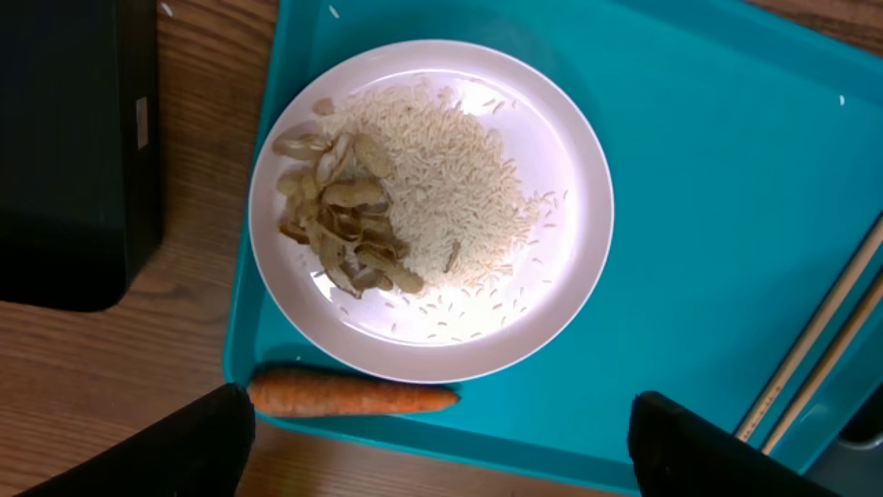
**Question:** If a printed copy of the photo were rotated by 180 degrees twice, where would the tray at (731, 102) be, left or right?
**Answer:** Right

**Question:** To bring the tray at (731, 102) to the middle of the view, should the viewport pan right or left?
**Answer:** Right

